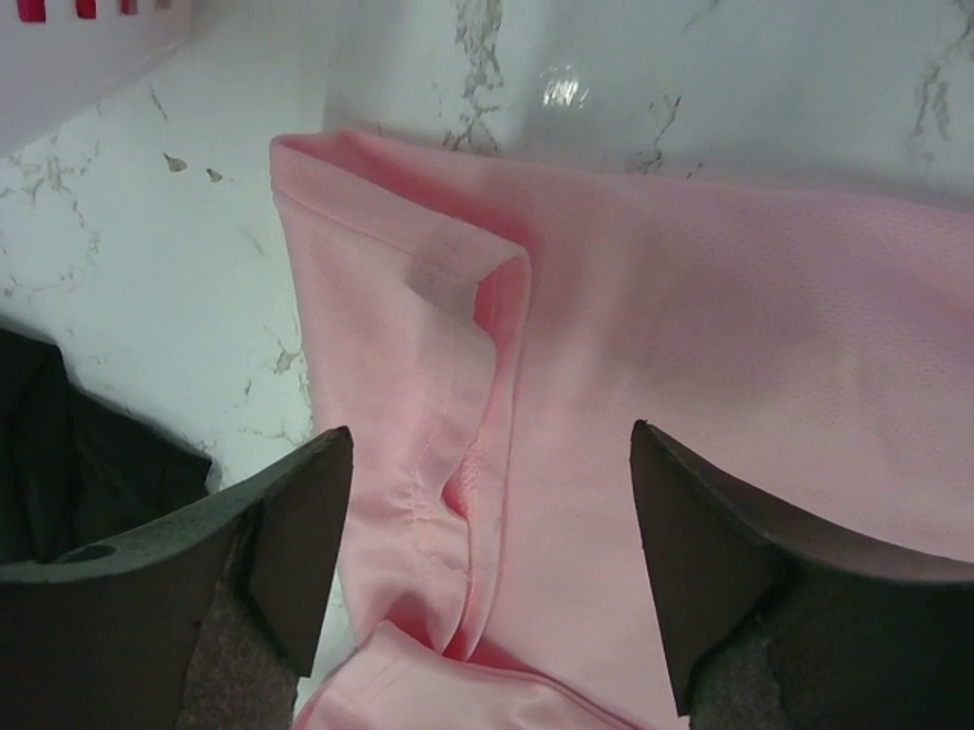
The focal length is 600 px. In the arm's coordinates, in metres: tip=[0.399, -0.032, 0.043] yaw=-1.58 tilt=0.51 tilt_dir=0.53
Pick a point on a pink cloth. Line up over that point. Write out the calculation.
Pink cloth: at (502, 312)
Going straight down, the gripper lands at: (518, 389)
Error right in the picture ≈ -0.003 m
Error up in the picture ≈ 0.025 m
Picture right, in the arm's axes = (cos(yaw), sin(yaw)) = (cos(-1.58), sin(-1.58)) = (-0.009, -1.000)
Picture up, in the arm's axes = (-sin(yaw), cos(yaw)) = (1.000, -0.009)
Move = error right · picture right + error up · picture up = -0.003 · (-0.009, -1.000) + 0.025 · (1.000, -0.009) = (0.025, 0.003) m
New position = tip + move = (0.399, -0.032) + (0.025, 0.003) = (0.424, -0.029) m
Distance to move = √(0.025² + 0.003²) = 0.025 m
Lined up before moving (within 0.02 m)? 0.025 ≥ 0.02, so no
